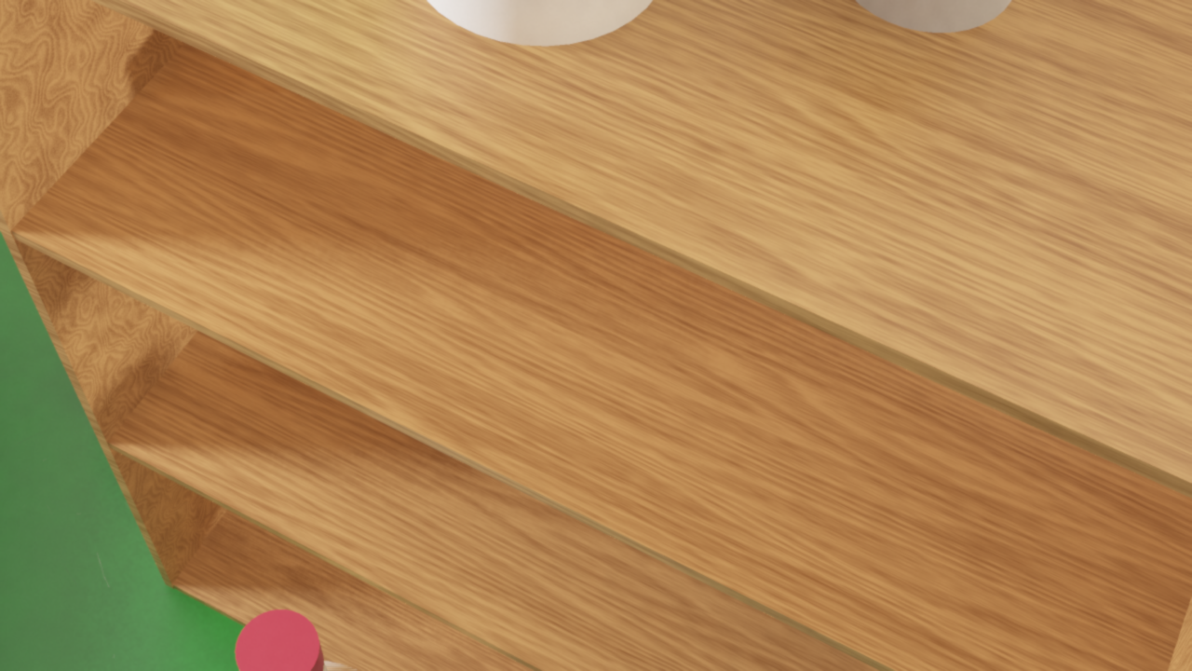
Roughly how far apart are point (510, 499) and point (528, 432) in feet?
0.592

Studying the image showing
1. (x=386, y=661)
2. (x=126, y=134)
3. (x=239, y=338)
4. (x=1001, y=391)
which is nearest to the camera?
(x=1001, y=391)

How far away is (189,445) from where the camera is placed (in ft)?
2.391

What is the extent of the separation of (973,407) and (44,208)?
1.192 feet

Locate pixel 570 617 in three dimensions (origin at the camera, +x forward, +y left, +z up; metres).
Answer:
(0.692, 0.012, -0.128)

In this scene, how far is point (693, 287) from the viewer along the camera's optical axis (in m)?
0.586

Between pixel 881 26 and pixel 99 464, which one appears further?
pixel 99 464

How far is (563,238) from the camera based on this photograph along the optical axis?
0.595 metres

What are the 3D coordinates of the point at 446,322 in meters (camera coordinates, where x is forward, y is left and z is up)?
(0.571, 0.056, 0.005)

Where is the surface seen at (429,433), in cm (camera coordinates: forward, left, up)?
(54.5, 6.0, -3.5)

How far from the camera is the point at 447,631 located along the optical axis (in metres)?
0.865

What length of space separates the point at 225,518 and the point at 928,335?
61.0 centimetres

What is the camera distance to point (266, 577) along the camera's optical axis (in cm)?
87.6

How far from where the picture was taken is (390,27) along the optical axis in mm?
419

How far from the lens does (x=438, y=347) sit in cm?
56.5

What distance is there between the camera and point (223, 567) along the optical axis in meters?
0.878

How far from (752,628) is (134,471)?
320mm

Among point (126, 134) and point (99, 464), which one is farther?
point (99, 464)

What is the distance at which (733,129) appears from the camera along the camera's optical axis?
0.406 metres

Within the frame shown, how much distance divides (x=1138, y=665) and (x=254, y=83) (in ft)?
1.335

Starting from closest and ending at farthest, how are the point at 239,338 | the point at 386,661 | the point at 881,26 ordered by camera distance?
the point at 881,26 < the point at 239,338 < the point at 386,661

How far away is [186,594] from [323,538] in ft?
0.674

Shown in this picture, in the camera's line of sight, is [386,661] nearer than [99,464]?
Yes
